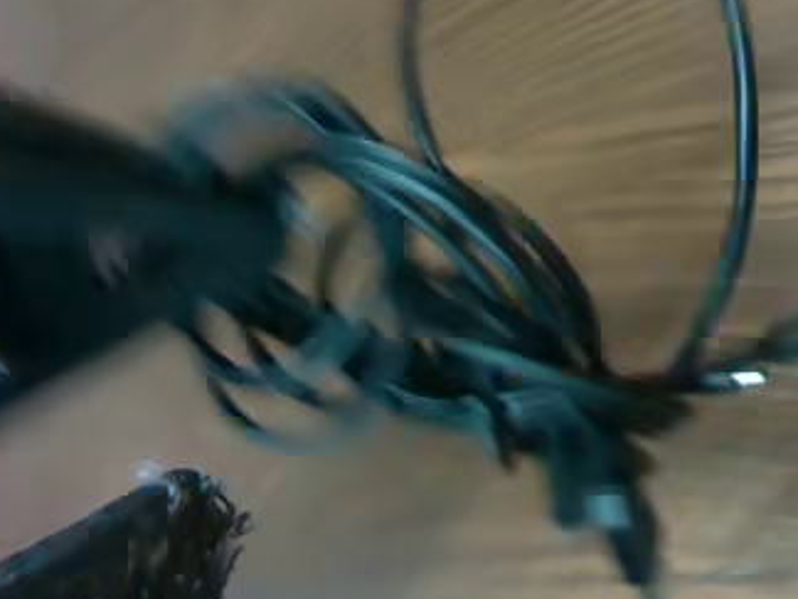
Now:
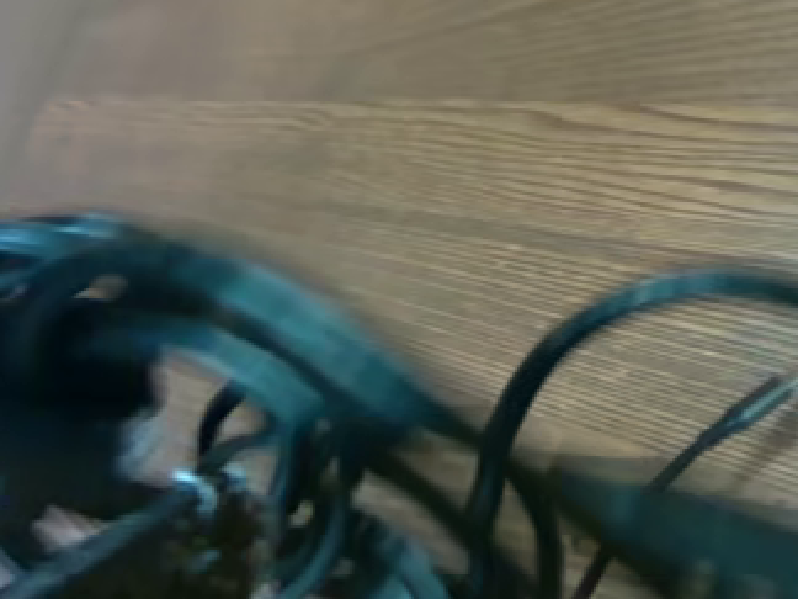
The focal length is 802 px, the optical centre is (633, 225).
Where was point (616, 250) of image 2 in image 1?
hidden
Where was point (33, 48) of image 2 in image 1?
out of view
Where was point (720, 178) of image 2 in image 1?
[603, 205]
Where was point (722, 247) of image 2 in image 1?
[618, 283]
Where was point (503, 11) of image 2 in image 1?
[375, 70]
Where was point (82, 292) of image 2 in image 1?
moved
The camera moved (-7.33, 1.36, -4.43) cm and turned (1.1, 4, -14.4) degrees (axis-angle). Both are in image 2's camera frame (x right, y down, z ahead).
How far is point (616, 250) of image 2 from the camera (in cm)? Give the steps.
Same point in image 1: hidden, so can't triangulate
Depth by eye: about 38.4 cm
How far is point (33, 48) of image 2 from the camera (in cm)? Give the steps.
Same point in image 1: out of view, so can't triangulate
Depth by eye: about 83.6 cm
